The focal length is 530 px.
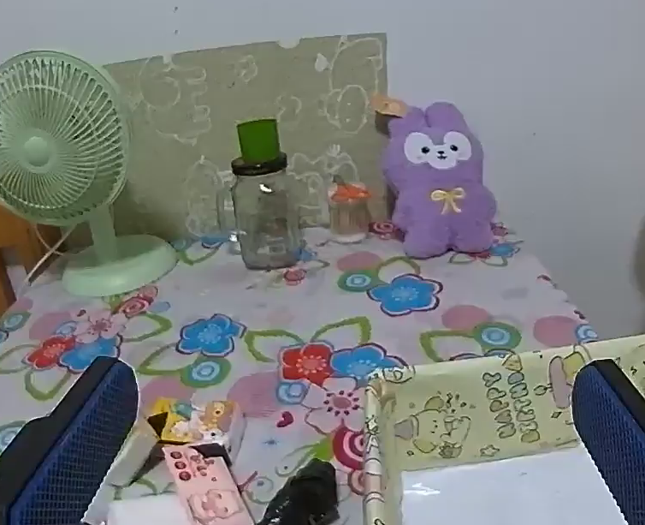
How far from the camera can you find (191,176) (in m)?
0.77

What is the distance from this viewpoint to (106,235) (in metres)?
0.68

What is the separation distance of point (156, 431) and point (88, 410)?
1.061 feet

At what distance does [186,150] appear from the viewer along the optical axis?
0.76m

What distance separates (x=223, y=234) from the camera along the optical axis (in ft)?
2.65

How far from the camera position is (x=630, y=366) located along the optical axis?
0.30 meters

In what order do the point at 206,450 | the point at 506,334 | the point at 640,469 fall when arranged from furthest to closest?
1. the point at 506,334
2. the point at 206,450
3. the point at 640,469

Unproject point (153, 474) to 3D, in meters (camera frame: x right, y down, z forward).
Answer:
(-0.130, 0.164, 0.368)

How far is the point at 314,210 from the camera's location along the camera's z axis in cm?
79.4

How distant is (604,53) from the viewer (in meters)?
0.68

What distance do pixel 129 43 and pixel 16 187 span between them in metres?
0.28

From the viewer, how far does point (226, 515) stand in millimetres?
311

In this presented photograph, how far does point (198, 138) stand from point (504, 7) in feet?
1.60

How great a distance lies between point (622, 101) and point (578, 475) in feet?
2.12

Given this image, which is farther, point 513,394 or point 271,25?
point 271,25

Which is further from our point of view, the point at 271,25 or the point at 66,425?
the point at 271,25

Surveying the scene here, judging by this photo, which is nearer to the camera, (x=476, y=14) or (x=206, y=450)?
(x=206, y=450)

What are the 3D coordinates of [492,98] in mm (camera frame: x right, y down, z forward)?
(249, -238, 719)

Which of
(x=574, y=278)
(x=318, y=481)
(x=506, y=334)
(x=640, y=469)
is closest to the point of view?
(x=640, y=469)

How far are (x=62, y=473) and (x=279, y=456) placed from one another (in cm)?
32.2

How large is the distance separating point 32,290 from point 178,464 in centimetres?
47.0

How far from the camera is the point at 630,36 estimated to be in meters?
0.67

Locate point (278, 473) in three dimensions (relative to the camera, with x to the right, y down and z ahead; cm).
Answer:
(-3.3, 15.4, 36.4)
